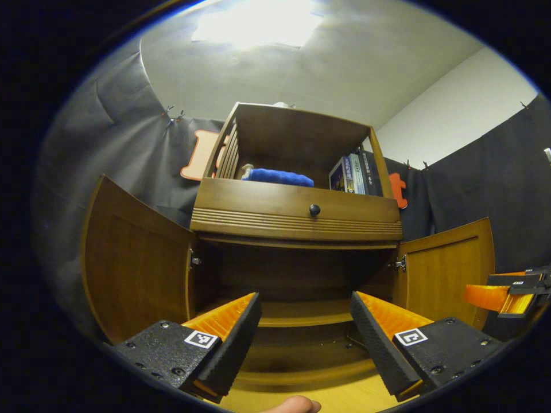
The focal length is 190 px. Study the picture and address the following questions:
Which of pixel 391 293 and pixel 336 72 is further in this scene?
pixel 336 72

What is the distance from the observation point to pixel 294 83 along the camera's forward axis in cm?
138.7

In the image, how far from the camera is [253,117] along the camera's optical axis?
672 mm

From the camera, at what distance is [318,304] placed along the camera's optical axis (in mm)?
546

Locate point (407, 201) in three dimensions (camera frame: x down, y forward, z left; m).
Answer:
(-0.040, 0.966, -0.851)

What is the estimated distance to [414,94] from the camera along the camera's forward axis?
3.954 feet

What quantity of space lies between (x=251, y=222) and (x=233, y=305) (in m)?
0.276

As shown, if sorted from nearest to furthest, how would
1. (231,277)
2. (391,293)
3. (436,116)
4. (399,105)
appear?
(391,293), (231,277), (436,116), (399,105)

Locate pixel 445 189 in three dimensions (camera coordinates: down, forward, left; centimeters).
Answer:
(-14.0, 84.0, -113.0)

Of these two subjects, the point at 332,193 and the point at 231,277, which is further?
the point at 231,277

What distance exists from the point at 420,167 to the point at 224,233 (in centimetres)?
158.4

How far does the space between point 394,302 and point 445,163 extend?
1202 mm

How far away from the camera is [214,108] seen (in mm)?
1643

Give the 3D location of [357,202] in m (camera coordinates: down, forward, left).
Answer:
(-0.012, 0.442, -0.211)

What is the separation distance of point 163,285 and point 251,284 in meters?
0.434

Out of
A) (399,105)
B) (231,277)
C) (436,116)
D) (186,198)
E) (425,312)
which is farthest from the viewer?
(399,105)

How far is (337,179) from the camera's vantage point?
72.3cm

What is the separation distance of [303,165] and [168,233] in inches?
28.39

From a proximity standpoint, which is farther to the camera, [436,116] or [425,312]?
[436,116]

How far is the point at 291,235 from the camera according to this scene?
38.3 cm

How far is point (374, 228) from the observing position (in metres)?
0.411

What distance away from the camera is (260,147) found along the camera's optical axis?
820mm

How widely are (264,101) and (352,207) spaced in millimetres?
1711
